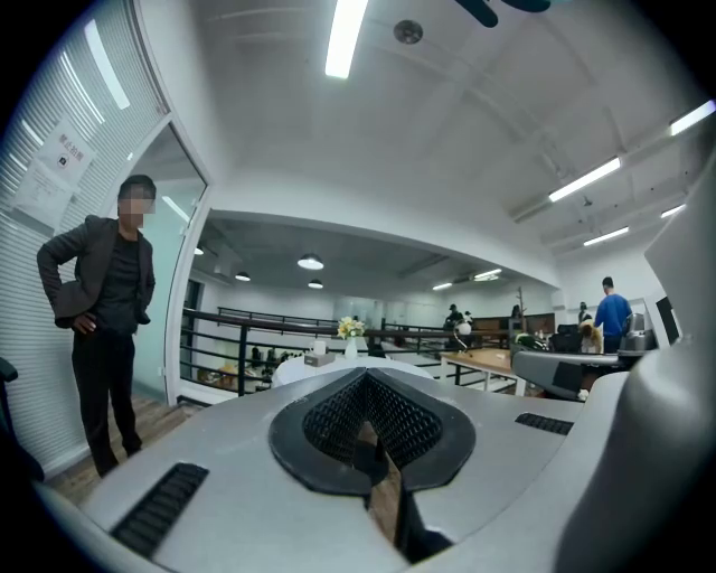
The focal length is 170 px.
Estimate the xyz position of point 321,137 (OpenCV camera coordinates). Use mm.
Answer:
(-601, -2173, 1975)

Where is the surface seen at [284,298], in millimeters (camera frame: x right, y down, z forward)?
(-2998, 489, 6170)

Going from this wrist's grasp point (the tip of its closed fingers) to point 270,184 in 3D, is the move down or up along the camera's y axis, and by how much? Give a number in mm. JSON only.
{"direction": "up", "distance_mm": 1301}

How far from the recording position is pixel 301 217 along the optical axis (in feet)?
5.729

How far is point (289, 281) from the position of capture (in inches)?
241.14

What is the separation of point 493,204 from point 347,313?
589.1cm

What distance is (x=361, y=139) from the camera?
2.067m

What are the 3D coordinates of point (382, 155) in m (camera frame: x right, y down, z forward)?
(0.293, -1.996, 2.208)

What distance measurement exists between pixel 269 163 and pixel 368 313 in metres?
6.053

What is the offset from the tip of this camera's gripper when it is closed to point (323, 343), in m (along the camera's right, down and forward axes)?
(-0.284, 0.356, 1.045)

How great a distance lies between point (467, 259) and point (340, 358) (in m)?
2.353

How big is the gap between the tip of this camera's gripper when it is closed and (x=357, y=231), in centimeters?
199.7

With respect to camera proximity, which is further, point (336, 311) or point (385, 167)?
point (336, 311)

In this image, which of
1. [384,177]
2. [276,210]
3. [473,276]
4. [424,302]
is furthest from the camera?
[424,302]

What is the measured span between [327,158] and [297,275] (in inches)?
191.09

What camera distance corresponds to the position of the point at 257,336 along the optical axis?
578.5cm

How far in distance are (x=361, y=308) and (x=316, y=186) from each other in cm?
548.4

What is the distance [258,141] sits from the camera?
177.1cm

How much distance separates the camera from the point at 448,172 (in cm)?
250.6

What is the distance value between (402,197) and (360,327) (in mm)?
1861

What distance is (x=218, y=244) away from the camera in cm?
377.2

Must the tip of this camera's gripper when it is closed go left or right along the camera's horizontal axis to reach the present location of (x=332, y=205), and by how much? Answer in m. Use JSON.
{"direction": "left", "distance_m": 0.363}

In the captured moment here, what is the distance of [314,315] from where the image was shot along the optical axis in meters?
6.388

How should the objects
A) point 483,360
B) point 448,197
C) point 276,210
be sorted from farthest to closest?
1. point 448,197
2. point 276,210
3. point 483,360

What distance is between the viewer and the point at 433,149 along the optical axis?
208.0cm

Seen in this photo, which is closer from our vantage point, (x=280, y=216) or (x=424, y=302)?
(x=280, y=216)
